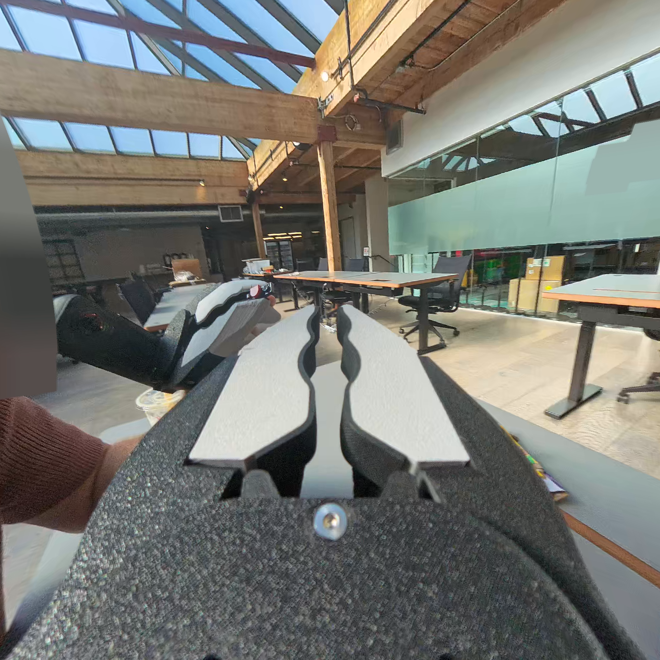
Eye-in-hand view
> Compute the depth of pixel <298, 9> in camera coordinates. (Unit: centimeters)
387.7cm
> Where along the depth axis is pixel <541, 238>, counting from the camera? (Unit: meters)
3.358m
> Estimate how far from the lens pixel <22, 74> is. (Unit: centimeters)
294.0cm
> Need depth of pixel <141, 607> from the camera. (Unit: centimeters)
4.0cm
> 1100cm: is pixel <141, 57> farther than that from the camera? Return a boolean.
false
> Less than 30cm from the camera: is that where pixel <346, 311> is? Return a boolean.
true
